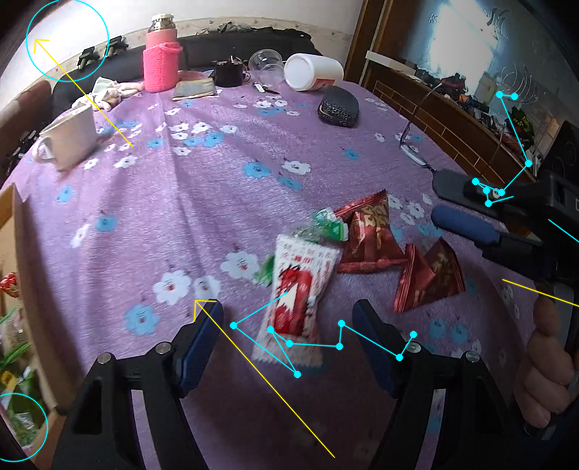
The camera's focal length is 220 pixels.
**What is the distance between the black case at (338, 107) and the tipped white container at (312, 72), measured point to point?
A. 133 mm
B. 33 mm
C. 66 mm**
A. 133 mm

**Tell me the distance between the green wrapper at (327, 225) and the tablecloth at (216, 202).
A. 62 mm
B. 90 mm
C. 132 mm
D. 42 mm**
B. 90 mm

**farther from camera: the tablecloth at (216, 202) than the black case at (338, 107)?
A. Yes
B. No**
B. No

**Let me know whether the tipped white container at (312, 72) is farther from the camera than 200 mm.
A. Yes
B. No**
A. Yes

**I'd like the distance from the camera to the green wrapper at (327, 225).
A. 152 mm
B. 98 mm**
A. 152 mm

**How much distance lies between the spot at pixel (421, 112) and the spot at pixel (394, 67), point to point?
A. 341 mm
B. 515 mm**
A. 341 mm

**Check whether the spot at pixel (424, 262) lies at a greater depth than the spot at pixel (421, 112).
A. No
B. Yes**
A. No

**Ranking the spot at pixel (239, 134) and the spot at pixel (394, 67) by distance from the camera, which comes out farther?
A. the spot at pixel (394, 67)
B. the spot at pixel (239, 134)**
A. the spot at pixel (394, 67)

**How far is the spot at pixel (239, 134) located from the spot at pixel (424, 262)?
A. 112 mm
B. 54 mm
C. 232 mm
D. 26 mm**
C. 232 mm

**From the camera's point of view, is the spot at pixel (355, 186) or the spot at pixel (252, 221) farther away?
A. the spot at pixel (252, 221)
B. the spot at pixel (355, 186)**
B. the spot at pixel (355, 186)

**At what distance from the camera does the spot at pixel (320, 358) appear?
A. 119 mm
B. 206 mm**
A. 119 mm

